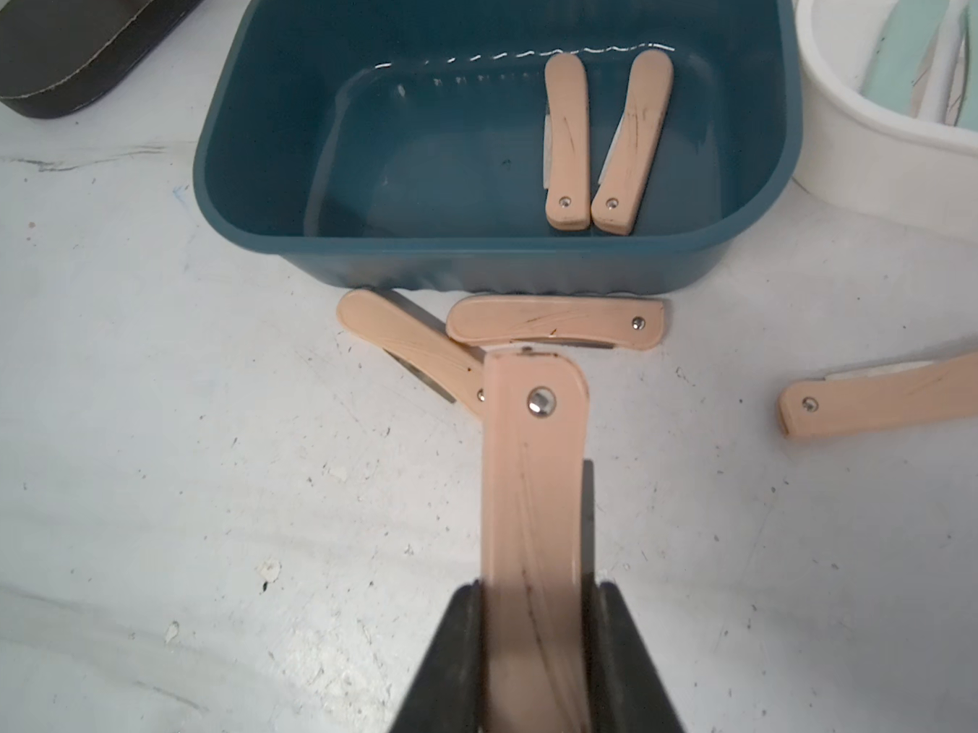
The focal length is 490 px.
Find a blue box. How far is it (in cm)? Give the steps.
Location: (501, 268)
Opposite edges: (212, 98), (803, 98)
Span in the image = 803 - 212 = 591 px
Physical span ≈ 24.7 cm
Depth = focal length * physical span / span in the image = 490 * 24.7 / 591 = 20.5 cm
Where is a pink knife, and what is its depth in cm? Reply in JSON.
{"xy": [530, 471], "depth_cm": 9.4}
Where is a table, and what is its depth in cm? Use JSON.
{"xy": [126, 464], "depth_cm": 24.1}
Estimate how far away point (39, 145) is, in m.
0.33
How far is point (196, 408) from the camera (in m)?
0.24
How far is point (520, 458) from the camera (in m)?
0.09
